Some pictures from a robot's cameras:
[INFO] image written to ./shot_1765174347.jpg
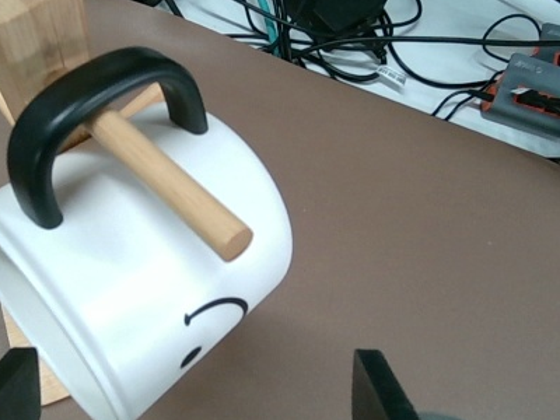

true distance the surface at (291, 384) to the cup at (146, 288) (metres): 0.315
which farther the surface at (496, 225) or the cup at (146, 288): surface at (496, 225)
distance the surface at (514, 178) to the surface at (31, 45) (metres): 0.520
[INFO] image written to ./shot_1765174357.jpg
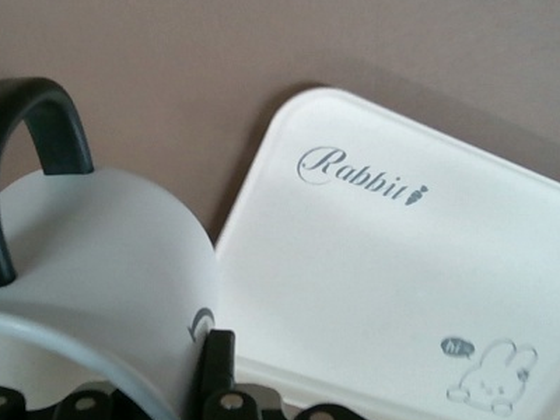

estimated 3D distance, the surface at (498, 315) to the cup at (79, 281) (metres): 0.357
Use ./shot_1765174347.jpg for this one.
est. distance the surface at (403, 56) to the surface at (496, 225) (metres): 0.202
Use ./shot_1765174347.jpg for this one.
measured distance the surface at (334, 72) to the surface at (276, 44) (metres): 0.068
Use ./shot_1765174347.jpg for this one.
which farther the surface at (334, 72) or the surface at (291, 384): surface at (334, 72)
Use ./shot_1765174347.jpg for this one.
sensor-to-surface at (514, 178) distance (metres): 0.559
